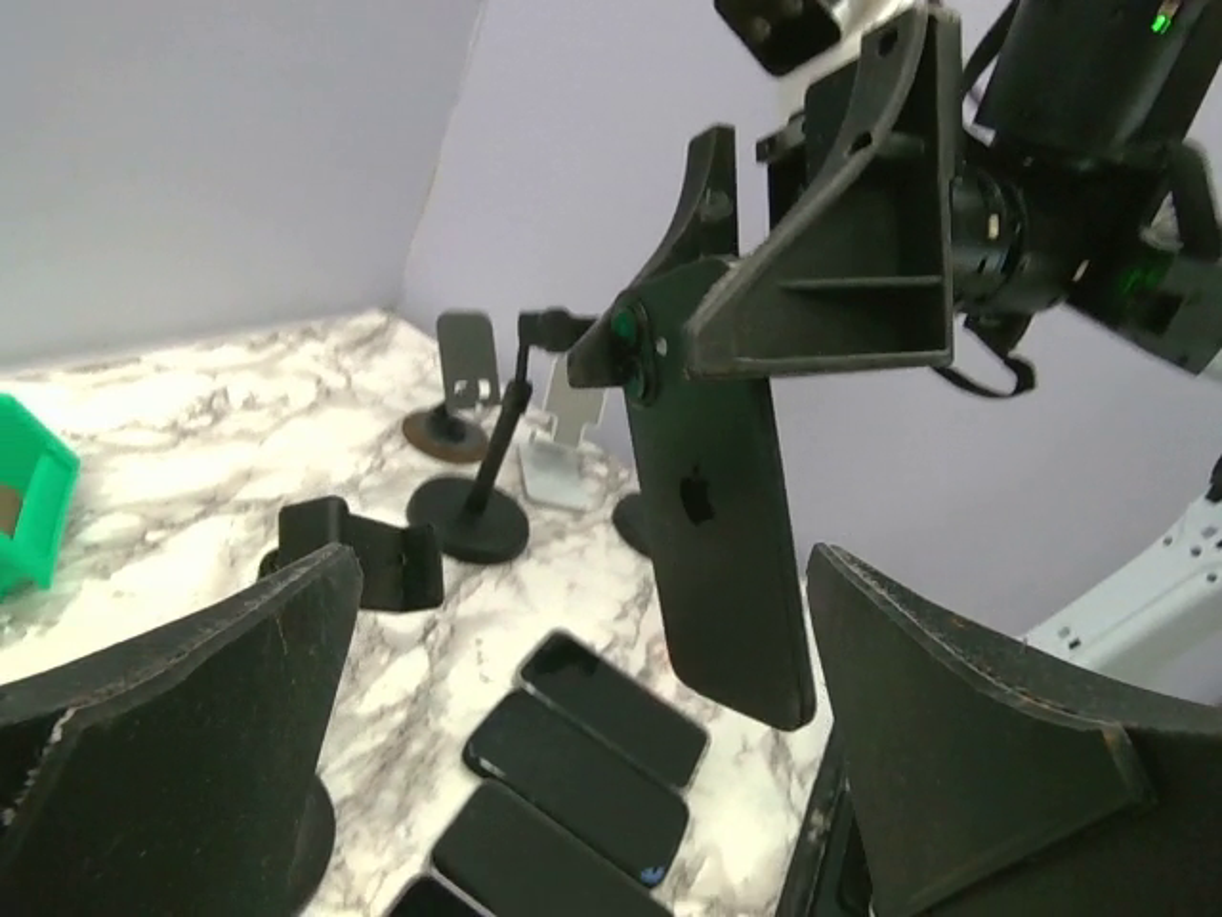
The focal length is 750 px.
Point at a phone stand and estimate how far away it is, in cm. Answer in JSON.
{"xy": [447, 438], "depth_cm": 77.3}
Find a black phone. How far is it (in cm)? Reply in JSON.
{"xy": [503, 851], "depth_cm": 43.1}
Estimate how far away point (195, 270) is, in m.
0.715
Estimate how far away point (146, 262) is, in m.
0.665
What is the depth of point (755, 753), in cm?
59.5
